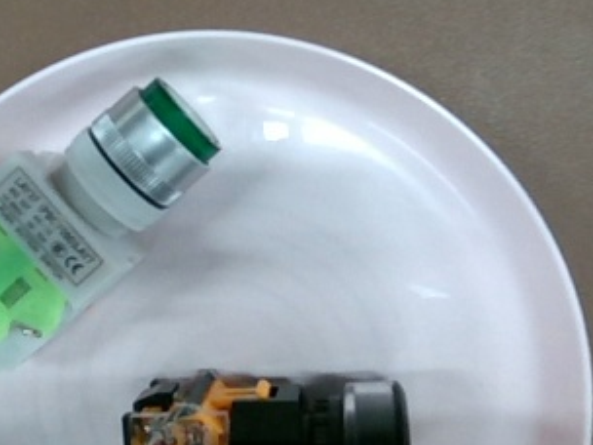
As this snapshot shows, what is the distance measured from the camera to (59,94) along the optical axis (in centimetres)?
18.1

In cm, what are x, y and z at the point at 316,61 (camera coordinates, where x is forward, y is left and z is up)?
(17.9, -0.5, 3.8)

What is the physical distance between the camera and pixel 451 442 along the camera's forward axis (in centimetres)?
20.2

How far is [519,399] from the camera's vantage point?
19.6cm

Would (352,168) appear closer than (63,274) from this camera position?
No

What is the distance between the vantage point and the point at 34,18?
0.641ft

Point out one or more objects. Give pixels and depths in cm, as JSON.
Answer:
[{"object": "green switch", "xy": [51, 235], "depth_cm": 17.0}, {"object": "pink plate", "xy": [490, 264], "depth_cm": 19.2}]

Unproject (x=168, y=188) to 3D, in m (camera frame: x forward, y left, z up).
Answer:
(0.177, 0.030, 0.008)

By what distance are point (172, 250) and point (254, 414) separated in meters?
0.048

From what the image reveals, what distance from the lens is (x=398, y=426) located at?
0.583ft

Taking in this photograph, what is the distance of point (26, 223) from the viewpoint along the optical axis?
17.0 centimetres

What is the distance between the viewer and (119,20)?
19.5 centimetres

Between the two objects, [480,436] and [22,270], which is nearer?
[22,270]

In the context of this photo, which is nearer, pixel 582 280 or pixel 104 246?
pixel 104 246

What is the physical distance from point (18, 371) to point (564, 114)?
0.524ft

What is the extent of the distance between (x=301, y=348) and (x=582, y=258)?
0.256ft

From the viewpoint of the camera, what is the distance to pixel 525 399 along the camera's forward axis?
195 millimetres

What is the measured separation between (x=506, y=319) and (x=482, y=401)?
2.3 cm
